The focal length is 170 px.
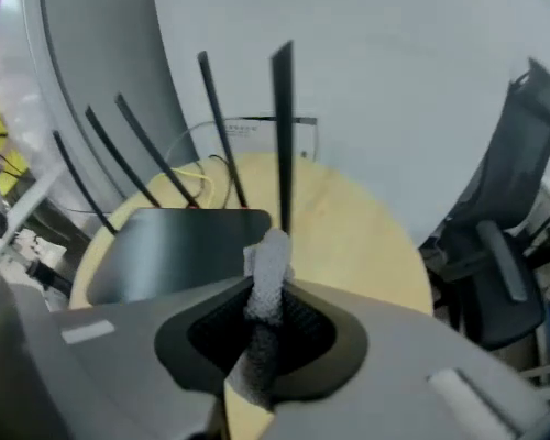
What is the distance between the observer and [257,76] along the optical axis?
0.28 m

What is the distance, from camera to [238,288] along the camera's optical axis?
0.296 ft

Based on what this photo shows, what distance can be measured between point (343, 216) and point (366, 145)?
21.4 centimetres

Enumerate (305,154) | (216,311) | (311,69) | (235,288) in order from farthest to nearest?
(305,154), (311,69), (235,288), (216,311)

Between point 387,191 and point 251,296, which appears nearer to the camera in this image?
point 251,296

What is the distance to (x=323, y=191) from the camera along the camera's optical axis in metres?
0.29

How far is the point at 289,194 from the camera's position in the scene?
0.12 metres

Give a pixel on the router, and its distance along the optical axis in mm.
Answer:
[179,243], 184 mm

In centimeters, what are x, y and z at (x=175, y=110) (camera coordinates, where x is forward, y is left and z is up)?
(50.3, 39.4, 42.7)

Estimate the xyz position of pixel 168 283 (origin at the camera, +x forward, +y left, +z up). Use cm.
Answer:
(15.3, 11.0, -7.0)

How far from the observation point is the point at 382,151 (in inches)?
13.18

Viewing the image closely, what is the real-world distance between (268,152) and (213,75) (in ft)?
0.79

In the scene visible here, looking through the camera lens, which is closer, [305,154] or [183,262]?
[183,262]

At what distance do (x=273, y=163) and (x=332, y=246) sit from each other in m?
0.23

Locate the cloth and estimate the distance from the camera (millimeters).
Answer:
(266, 274), 101 millimeters

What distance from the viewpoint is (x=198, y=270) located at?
0.16 meters

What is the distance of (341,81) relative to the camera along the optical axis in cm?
25.3

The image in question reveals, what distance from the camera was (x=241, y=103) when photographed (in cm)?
34.1

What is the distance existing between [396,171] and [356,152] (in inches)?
4.60
